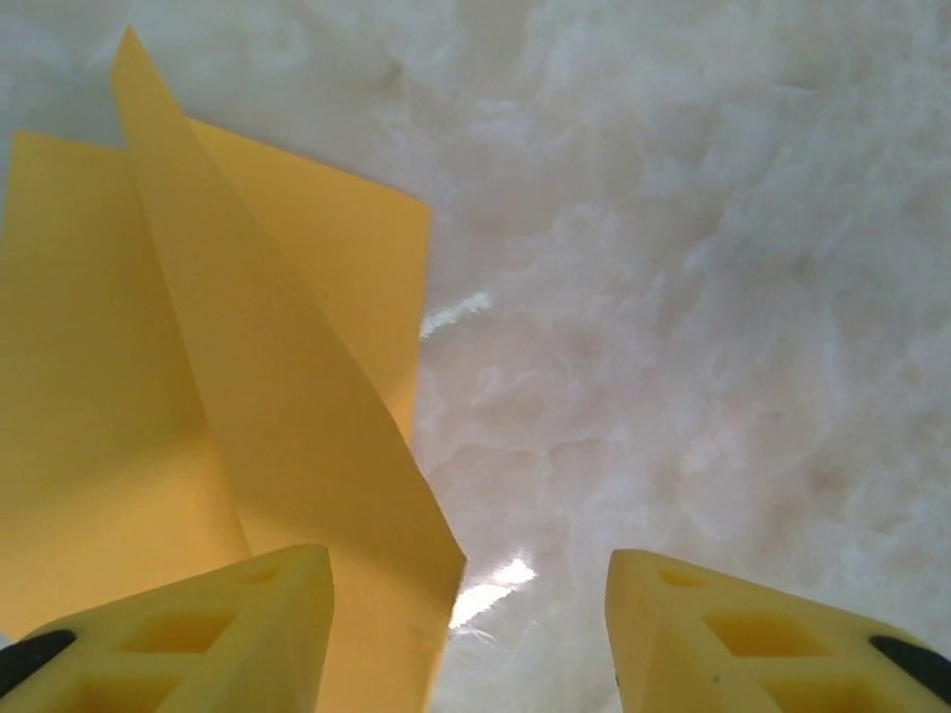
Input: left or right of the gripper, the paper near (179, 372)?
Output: left
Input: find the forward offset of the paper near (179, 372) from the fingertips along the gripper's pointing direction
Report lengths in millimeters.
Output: ~51mm
